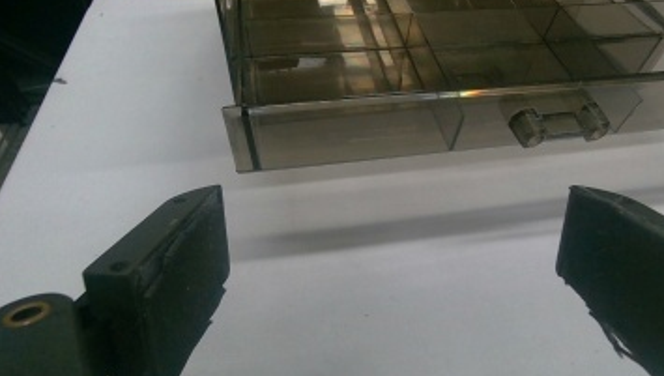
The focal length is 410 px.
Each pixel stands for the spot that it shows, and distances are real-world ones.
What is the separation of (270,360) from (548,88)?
5.28 inches

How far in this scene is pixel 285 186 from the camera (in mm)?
187

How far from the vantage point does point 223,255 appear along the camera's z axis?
0.10 meters

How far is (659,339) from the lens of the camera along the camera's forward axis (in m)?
0.07

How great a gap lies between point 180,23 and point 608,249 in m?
0.29

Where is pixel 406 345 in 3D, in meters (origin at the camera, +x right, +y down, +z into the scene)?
(0.026, 0.055, 0.138)

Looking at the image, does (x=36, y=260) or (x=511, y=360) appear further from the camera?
(x=36, y=260)

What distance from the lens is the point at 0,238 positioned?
0.554 ft

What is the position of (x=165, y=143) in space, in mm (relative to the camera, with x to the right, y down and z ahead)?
(-82, -22, 206)

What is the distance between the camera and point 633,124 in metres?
0.16

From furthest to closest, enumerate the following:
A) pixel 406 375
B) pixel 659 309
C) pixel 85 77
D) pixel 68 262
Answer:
pixel 85 77 > pixel 68 262 > pixel 406 375 > pixel 659 309

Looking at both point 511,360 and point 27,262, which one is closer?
point 511,360

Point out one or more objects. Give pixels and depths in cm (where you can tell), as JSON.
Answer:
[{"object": "open drawer", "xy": [442, 115], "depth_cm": 14.0}, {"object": "clear handle", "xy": [560, 122]}]

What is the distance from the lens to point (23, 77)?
1144 millimetres

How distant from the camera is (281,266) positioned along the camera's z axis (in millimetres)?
159

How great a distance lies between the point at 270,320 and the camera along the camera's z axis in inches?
5.69

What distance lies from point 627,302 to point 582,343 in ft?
0.25
